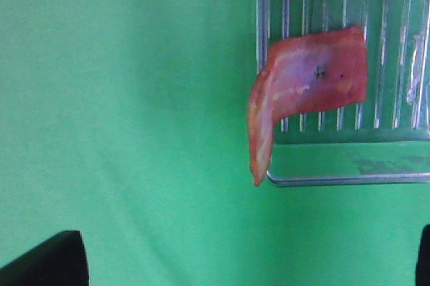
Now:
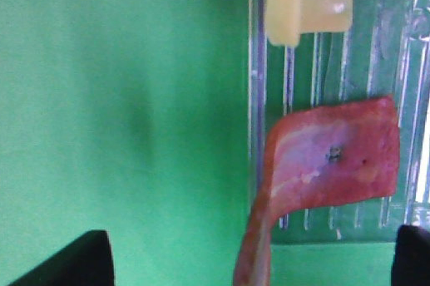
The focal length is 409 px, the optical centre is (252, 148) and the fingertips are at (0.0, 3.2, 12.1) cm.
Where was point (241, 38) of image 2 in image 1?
out of view
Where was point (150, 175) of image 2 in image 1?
[187, 89]
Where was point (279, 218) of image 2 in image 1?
[281, 119]
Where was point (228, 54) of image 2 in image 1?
out of view
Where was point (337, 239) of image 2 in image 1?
[324, 140]
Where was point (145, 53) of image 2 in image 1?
out of view
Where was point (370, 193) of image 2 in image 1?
[347, 100]
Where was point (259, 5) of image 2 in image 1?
out of view
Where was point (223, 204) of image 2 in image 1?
[239, 112]
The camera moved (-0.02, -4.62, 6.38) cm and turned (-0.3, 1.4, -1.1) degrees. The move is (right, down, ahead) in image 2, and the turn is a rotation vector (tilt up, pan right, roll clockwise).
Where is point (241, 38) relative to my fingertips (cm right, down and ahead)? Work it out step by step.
Same point in image 1: out of view, so can't triangulate
Depth by eye ≈ 15.5 cm
Right of the camera = (x − centre x) × depth / focal length = (241 − 252) × 15.5 / 409 = -0.4 cm
Down from the camera = (y − centre y) × depth / focal length = (38 − 148) × 15.5 / 409 = -4.2 cm
From the fingertips = (right, down, depth) − fingertips = (-0.4, -4.2, 15.5) − (0.0, 3.2, 12.1) = (-0.4, -7.4, 3.4) cm
Between the fingers? no
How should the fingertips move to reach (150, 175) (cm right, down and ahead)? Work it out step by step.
Same point in image 1: (187, 89)
Lens distortion: small
Without the rotation = (187, 89) rotated by (0.3, -1.4, 1.1) degrees = (178, 85)
Parallax in y = 85 − 175 = -90 px
Pixels from centre = 85 − 148 = -63 px
Depth = (focal length × move down − pixels from centre × move ahead) / parallax = (409 × (-4.62) − (-63) × 6.38) / (-90) = (-1889.58 − (-401.94)) / (-90) = -1487.64 / (-90) = 16.5 cm
Right of the camera = (x − centre x) × depth / focal length = (150 − 252) × 16.5 / 409 = -4.1 cm
Down from the camera = (y − centre y) × depth / focal length = (175 − 148) × 16.5 / 409 = 1.1 cm
From the fingertips = (right, down, depth) − fingertips = (-4.1, 1.1, 16.5) − (0.0, 3.2, 12.1) = (-4.1, -2.1, 4.4) cm
Between the fingers? no
